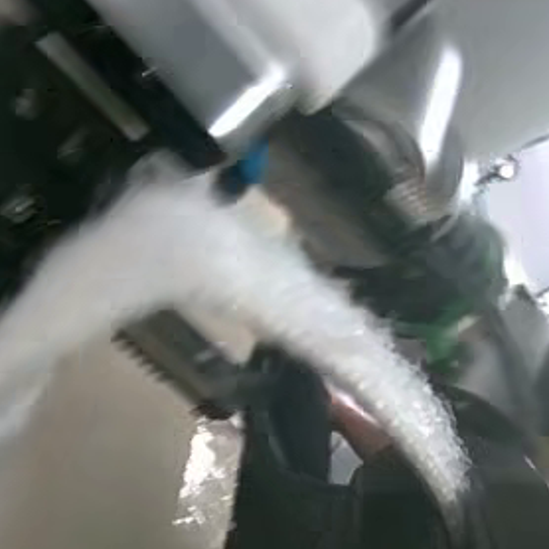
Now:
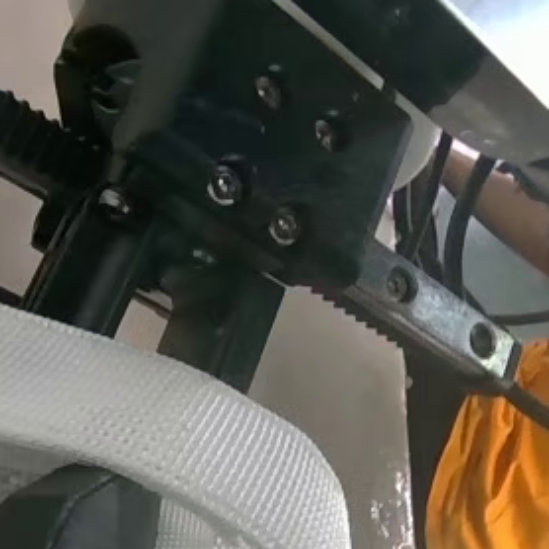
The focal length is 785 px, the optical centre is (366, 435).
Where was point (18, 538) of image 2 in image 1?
on the gripper
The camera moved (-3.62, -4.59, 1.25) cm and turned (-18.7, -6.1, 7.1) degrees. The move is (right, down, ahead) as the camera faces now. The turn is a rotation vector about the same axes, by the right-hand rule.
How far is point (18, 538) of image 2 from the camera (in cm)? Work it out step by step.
Same point in image 1: it moves with the camera, so can't triangulate
Estimated depth ≈ 6.9 cm
